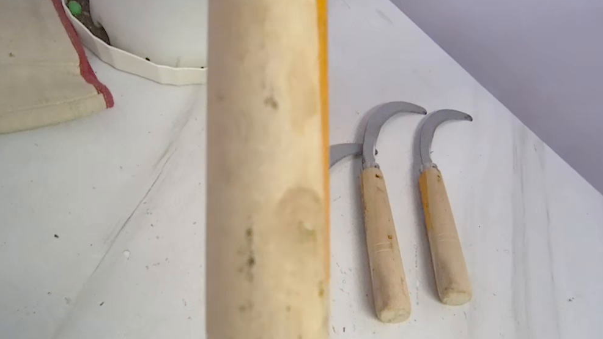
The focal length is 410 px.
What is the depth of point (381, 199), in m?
0.339
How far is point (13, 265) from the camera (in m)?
0.229
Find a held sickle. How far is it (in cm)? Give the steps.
Pixel: (268, 169)
Edge pixels: (206, 218), (329, 217)
Apparent size = sqrt((329 - 206)^2 + (218 - 217)^2) = 123 px
Real size ≈ 2.1 cm
Distance from the camera = focal length * real size / apparent size = 410 * 2.1 / 123 = 7.0 cm
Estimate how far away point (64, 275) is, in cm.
23.7
